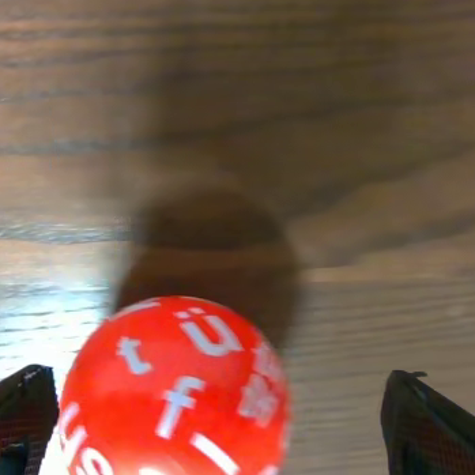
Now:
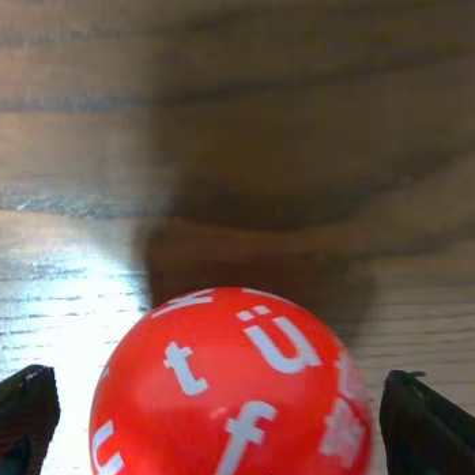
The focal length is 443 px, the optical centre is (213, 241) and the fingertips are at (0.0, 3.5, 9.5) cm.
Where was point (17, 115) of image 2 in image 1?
out of view
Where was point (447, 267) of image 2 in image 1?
[359, 276]
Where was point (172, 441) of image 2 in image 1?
[122, 410]
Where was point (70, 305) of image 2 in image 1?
[40, 319]
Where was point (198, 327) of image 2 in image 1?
[145, 324]
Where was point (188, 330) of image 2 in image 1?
[137, 327]
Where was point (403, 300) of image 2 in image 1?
[325, 305]
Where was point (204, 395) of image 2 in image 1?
[149, 374]
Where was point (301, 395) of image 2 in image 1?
[224, 371]
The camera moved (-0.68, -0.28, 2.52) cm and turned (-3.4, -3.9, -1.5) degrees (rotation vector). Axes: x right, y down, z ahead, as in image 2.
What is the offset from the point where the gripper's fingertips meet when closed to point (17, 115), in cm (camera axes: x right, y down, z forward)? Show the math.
Same point in image 1: out of view, so can't triangulate
Estimated depth ≈ 12.0 cm
Right of the camera = (x - centre x) × depth / focal length = (17 - 213) × 12.0 / 443 = -5.3 cm
Down from the camera = (y - centre y) × depth / focal length = (115 - 241) × 12.0 / 443 = -3.4 cm
Offset = (right, down, depth) - fingertips = (-5.3, -3.4, 12.0) - (0.0, 3.5, 9.5) = (-5.3, -6.9, 2.5) cm
Is that point where the fingertips would close? no
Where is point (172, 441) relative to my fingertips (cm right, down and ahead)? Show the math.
Same point in image 1: (122, 410)
Lens distortion: small
With the camera's turn undone = (122, 410) rotated by (3.4, 3.9, 1.5) degrees = (151, 377)
Parallax in y = 377 - 441 = -64 px
Pixels from centre = 377 - 241 = 136 px
Depth = (focal length × move down - pixels from centre × move ahead) / parallax = (443 × (-0.28) - 136 × 2.52) / (-64) = (-124.04 - 342.72) / (-64) = -466.76 / (-64) = 7.3 cm
Right of the camera = (x - centre x) × depth / focal length = (172 - 213) × 7.3 / 443 = -0.7 cm
Down from the camera = (y - centre y) × depth / focal length = (441 - 241) × 7.3 / 443 = 3.3 cm
Offset = (right, down, depth) - fingertips = (-0.7, 3.3, 7.3) - (0.0, 3.5, 9.5) = (-0.7, -0.2, -2.2) cm
Is that point where the fingertips would close? maybe
